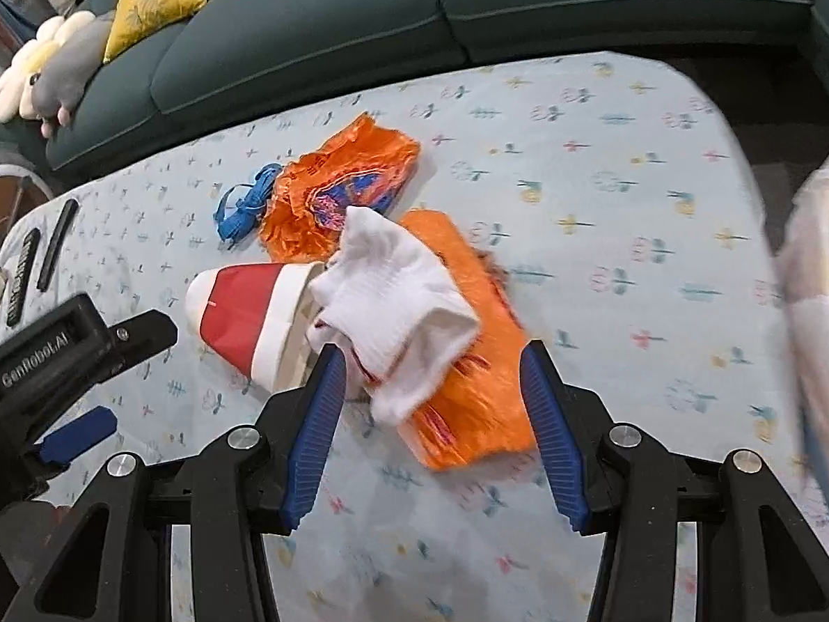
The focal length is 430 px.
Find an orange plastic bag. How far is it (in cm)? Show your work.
Location: (361, 168)
Endpoints: (266, 247), (401, 132)
Size in the image = sqrt((401 - 266)^2 + (247 - 132)^2) = 177 px
Actual size: about 13.2 cm
Depth = focal length * actual size / size in the image = 430 * 13.2 / 177 = 32.1 cm
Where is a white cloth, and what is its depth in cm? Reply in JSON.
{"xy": [400, 322], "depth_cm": 19.4}
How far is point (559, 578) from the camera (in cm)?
15.6
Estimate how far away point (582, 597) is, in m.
0.148
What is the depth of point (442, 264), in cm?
22.5
